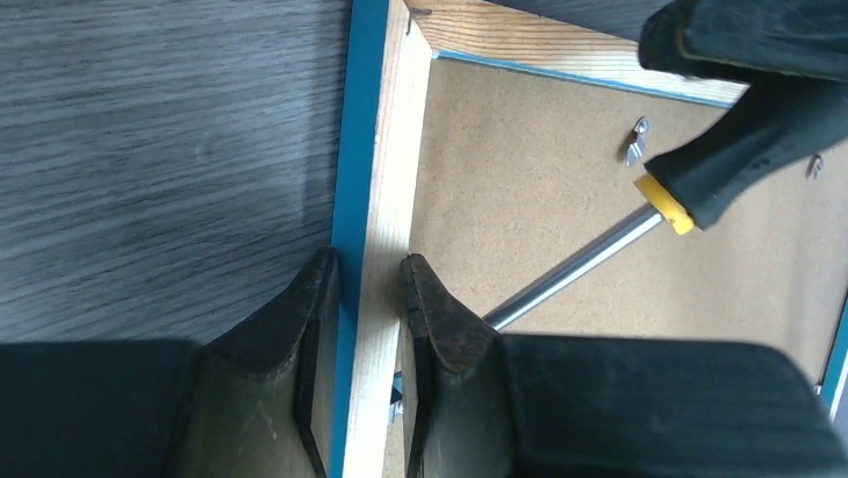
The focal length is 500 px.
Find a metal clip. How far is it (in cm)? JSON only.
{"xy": [637, 147], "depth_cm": 21.1}
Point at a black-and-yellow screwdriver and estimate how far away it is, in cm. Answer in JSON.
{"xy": [793, 114], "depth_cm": 10.2}
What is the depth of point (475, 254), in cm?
17.3
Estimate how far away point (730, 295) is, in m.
0.287
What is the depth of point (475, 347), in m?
0.079
